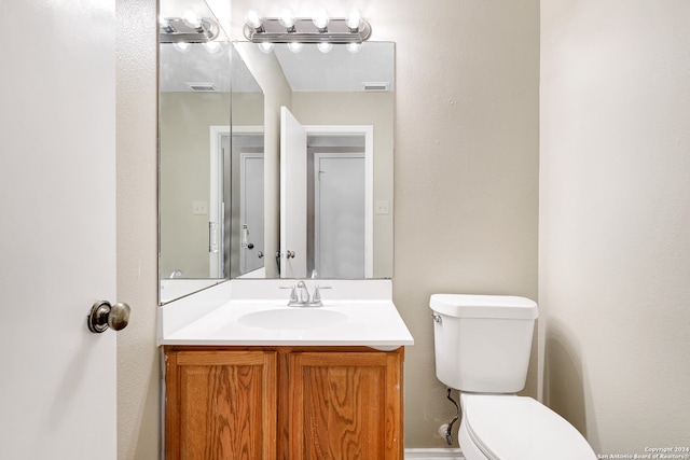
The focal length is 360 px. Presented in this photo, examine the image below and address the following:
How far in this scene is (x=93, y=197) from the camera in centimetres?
70

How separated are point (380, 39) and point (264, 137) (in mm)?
734

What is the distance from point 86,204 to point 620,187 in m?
1.57

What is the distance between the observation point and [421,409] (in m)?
1.77

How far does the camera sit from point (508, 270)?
1772 mm

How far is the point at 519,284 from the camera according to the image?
177 cm

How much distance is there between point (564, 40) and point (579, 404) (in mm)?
1560

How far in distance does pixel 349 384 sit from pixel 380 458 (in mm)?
254

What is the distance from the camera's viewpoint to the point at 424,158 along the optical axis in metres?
1.77

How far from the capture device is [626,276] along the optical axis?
125cm

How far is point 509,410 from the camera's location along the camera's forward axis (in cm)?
131

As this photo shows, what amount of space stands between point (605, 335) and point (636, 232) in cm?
41

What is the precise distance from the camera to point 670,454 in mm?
1091

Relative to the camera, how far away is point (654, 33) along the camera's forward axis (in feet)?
3.75

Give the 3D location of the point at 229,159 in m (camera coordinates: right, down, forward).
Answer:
(-0.54, -0.32, 1.69)

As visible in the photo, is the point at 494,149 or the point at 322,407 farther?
the point at 494,149

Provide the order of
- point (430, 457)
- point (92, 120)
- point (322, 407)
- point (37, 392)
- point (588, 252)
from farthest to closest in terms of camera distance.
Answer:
1. point (430, 457)
2. point (588, 252)
3. point (322, 407)
4. point (92, 120)
5. point (37, 392)

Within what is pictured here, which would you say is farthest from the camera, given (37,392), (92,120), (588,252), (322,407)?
(588,252)

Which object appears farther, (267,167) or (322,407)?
(267,167)

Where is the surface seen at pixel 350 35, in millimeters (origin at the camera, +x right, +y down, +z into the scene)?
(28, -916, 1709)

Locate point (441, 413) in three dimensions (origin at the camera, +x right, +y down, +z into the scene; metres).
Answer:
(0.47, 0.89, 1.77)

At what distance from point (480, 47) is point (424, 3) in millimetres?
346
